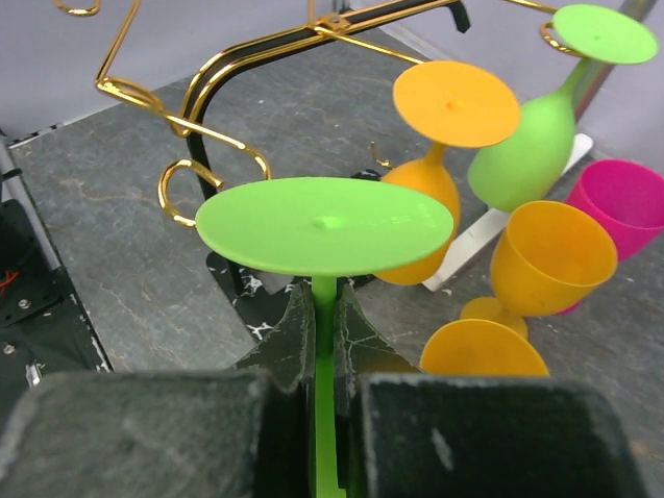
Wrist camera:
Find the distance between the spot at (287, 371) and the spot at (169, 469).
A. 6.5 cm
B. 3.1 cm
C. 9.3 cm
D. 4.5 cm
D
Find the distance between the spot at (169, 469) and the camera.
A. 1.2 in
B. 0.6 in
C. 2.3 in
A
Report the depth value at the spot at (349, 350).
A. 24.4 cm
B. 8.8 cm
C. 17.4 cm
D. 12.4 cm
B
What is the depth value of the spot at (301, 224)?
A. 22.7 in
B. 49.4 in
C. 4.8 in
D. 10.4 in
C
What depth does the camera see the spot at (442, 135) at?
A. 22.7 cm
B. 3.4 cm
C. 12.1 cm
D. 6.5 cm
A
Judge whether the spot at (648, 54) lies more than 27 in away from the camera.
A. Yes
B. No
B
